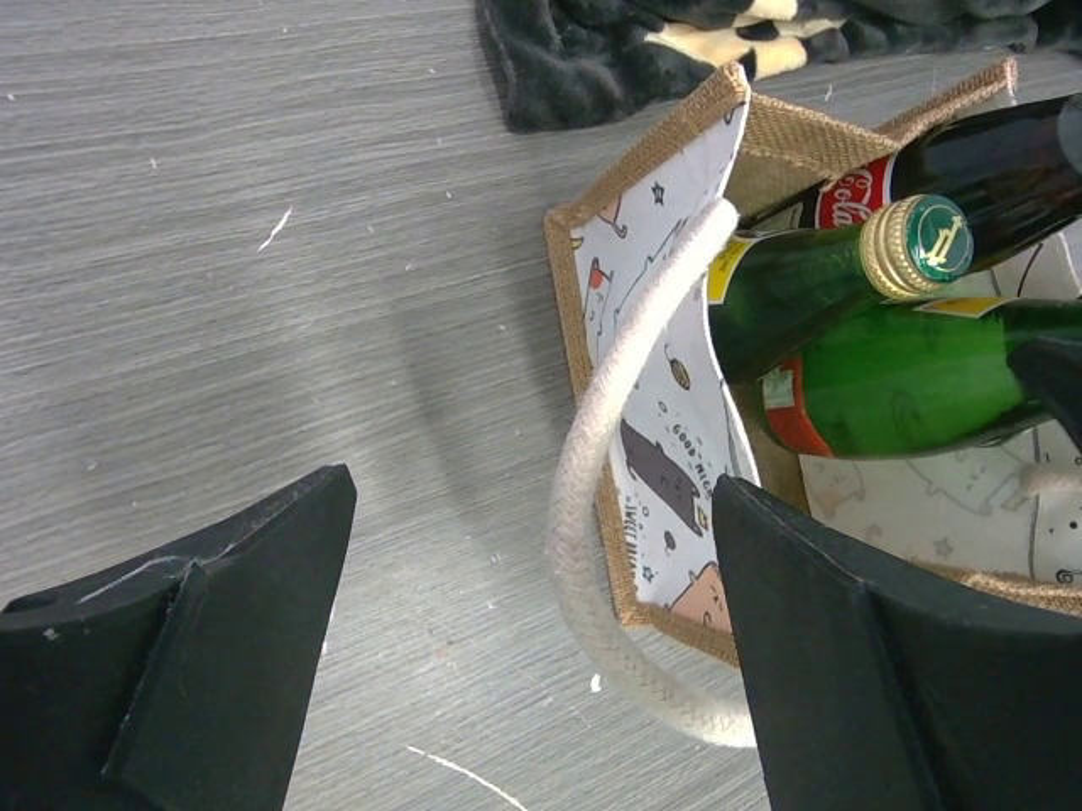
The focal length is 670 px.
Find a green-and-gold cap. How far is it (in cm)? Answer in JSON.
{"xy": [918, 237], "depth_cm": 17.8}
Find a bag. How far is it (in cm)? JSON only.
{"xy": [663, 421], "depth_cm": 25.6}
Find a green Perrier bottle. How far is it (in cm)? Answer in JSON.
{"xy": [780, 288], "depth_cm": 22.2}
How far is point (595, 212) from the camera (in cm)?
31.2
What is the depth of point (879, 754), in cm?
7.7
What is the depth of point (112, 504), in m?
0.272
